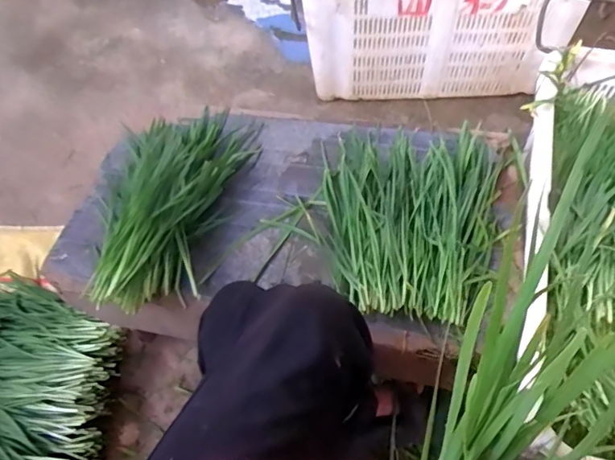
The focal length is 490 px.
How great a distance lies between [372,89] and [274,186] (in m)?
0.628

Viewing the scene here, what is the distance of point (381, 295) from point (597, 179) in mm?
426

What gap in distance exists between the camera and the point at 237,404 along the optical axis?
1.367 feet

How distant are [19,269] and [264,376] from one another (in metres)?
0.943

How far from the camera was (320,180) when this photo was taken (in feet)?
2.764

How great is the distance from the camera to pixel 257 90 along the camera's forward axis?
56.50 inches

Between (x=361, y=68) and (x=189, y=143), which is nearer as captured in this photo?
(x=189, y=143)

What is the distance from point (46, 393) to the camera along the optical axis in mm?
844

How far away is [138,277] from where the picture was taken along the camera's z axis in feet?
2.236

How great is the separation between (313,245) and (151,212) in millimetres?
251

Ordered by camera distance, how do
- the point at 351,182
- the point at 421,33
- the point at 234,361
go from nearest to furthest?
the point at 234,361 < the point at 351,182 < the point at 421,33

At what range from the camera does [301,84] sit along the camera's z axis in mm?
1485

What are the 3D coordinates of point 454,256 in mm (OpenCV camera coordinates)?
(208, 37, 694)

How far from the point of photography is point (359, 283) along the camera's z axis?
2.213ft

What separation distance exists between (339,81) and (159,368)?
0.850 meters

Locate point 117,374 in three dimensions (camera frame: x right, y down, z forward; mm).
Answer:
(-358, 273, 924)

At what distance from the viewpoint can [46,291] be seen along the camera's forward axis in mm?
1071

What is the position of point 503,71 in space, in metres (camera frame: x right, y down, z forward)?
(0.498, -0.404, 1.244)

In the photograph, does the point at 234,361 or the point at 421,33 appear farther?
the point at 421,33

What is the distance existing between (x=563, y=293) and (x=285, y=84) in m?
1.097

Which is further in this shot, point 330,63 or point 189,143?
point 330,63

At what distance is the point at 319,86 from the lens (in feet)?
4.374

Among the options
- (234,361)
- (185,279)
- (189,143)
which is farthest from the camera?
(189,143)
